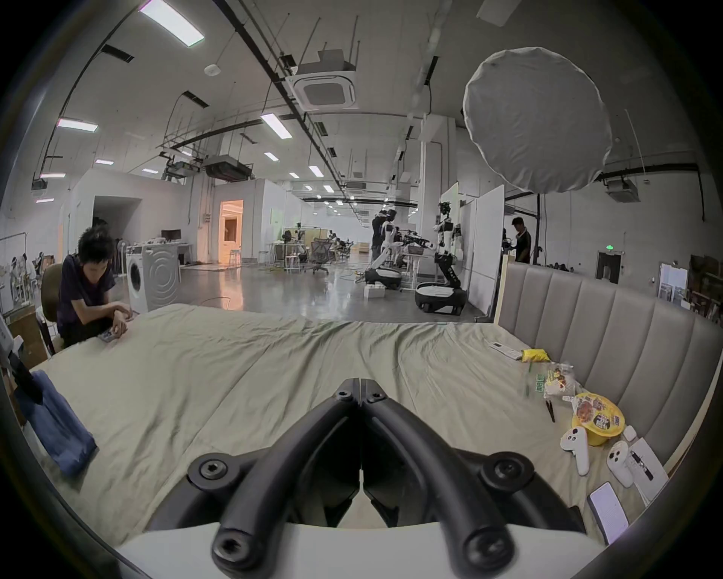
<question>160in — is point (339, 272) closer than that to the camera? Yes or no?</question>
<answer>no</answer>
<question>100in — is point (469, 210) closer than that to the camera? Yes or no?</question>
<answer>no</answer>
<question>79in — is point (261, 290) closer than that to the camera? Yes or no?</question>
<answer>no</answer>
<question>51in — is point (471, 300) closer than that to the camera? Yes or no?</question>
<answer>no</answer>
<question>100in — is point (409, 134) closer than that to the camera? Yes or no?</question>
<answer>no</answer>
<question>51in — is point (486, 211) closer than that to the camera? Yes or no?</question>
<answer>no</answer>
